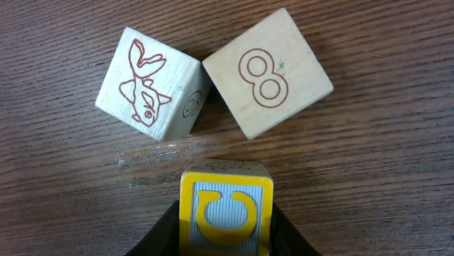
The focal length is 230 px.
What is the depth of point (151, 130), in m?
0.078
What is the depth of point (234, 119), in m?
0.103
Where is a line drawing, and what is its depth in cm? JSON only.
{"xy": [145, 99], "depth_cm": 7.7}
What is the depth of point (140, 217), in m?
0.114
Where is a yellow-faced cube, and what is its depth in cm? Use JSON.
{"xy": [225, 196], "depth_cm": 7.2}
